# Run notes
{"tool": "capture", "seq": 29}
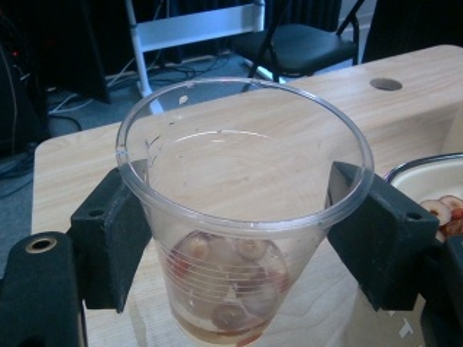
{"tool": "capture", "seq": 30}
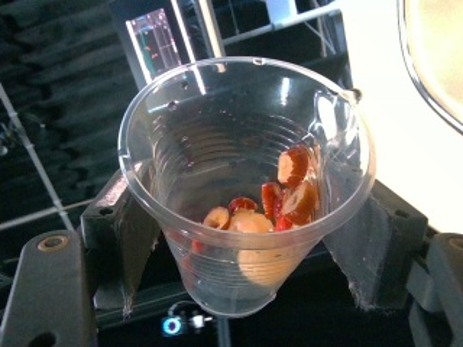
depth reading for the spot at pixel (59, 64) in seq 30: 1902 millimeters
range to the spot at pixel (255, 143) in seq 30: 127 millimeters
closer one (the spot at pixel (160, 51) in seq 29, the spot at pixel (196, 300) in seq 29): the spot at pixel (196, 300) in seq 29
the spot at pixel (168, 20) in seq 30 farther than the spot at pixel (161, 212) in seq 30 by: 1643 millimeters
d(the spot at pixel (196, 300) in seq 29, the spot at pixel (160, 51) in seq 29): 2201 millimeters
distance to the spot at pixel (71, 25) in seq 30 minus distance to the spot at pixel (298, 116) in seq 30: 1733 millimeters
